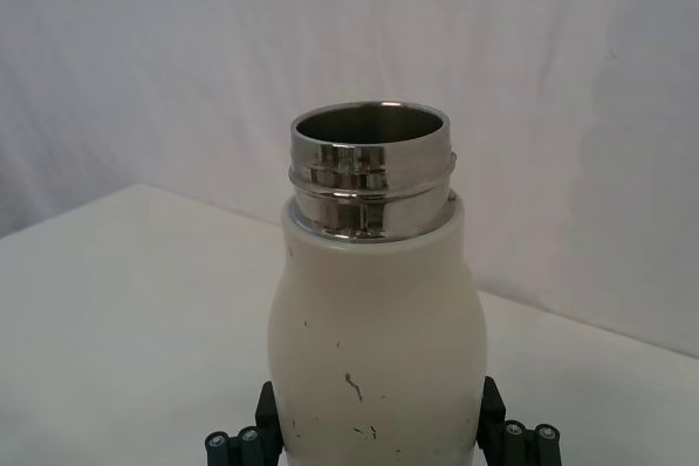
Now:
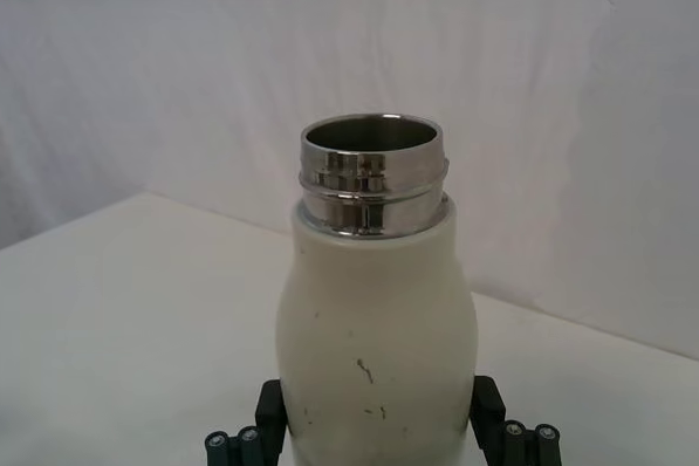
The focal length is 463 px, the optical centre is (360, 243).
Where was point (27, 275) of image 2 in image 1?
[18, 268]
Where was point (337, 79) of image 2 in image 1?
[338, 66]
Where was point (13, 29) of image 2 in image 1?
[2, 13]
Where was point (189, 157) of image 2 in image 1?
[184, 147]
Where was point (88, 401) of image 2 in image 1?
[78, 401]
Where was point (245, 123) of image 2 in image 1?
[242, 112]
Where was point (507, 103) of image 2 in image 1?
[516, 93]
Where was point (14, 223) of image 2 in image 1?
[8, 213]
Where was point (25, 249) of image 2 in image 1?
[16, 242]
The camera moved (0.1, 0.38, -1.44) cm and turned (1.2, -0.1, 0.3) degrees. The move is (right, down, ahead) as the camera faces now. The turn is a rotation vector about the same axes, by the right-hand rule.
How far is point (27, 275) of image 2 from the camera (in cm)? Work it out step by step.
Match in image 1: (18, 268)
Lens distortion: small
Without the rotation = (18, 268) rotated by (-1.2, 0.1, -0.3) degrees = (19, 279)
Shift in x = 19 - 27 = -8 px, too small to triangulate
Depth by eye ≈ 50.7 cm
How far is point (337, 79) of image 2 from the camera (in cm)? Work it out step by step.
Match in image 1: (338, 66)
Lens distortion: small
Without the rotation = (338, 66) rotated by (-1.2, 0.1, -0.3) degrees = (338, 77)
Shift in y = 77 - 79 = -2 px, too small to triangulate
Depth by eye ≈ 40.2 cm
